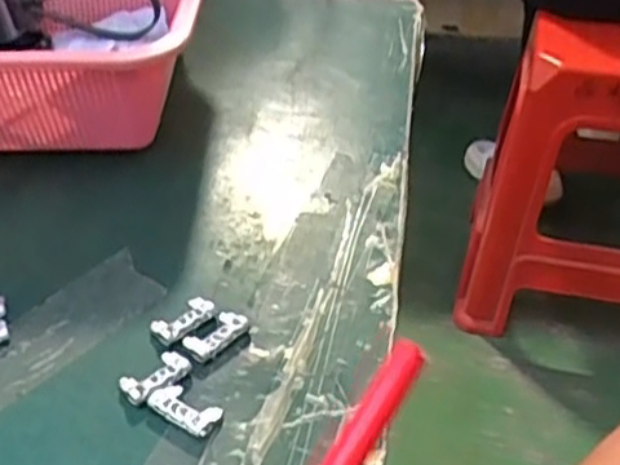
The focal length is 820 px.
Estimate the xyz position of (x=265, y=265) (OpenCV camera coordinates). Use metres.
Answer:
(-0.023, 0.017, 0.421)

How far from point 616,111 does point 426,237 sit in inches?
16.52

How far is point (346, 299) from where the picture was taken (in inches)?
15.95

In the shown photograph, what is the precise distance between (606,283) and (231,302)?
1.04m

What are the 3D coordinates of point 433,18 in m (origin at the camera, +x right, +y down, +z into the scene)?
(0.330, -0.573, 2.224)

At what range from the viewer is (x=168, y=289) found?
408 millimetres

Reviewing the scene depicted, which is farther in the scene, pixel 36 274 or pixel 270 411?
pixel 36 274

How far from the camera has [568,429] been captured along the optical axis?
124.5cm

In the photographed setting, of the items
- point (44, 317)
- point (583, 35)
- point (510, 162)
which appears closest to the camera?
point (44, 317)

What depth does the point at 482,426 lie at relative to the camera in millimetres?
1243

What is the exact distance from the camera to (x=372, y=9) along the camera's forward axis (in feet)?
2.16

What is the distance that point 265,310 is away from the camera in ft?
1.30

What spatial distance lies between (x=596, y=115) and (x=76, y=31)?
2.867ft

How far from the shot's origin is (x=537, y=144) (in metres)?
1.27

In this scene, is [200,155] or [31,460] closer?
[31,460]

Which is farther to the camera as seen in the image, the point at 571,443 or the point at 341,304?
the point at 571,443

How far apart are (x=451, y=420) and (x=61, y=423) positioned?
38.20 inches

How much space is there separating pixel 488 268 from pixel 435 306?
0.500 ft

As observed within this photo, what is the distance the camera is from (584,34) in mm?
1176

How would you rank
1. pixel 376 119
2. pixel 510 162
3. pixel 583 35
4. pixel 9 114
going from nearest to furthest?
pixel 9 114 → pixel 376 119 → pixel 583 35 → pixel 510 162

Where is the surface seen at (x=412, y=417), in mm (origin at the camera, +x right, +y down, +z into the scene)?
(150, 271, 1212)

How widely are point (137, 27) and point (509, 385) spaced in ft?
3.11

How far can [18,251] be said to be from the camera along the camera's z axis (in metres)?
0.43
